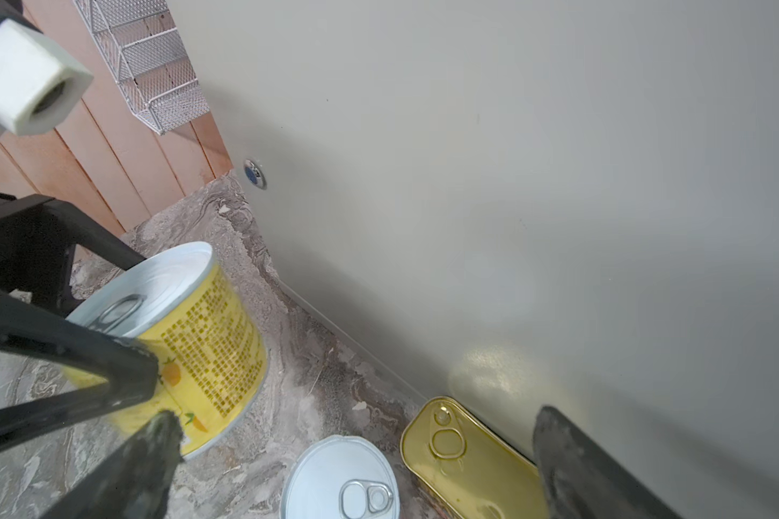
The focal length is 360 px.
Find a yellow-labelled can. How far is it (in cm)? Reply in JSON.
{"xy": [172, 304], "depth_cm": 13.9}
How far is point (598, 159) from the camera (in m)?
0.11
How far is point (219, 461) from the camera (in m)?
0.31
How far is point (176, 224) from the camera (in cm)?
58.2
